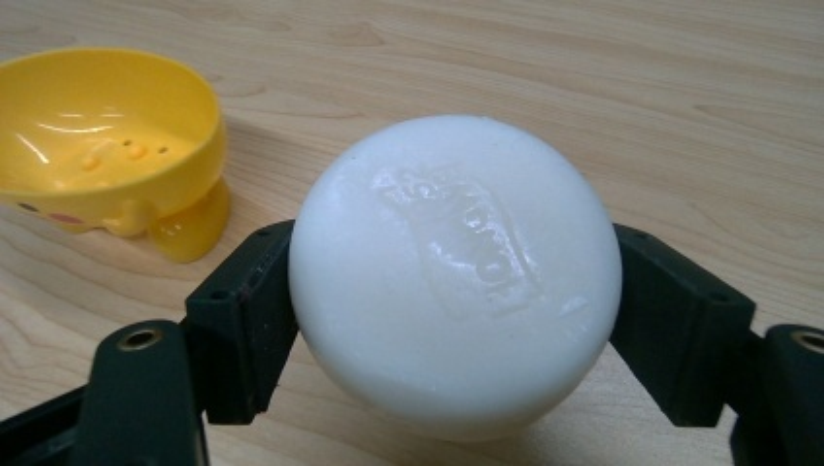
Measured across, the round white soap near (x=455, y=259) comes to 2.1 inches.
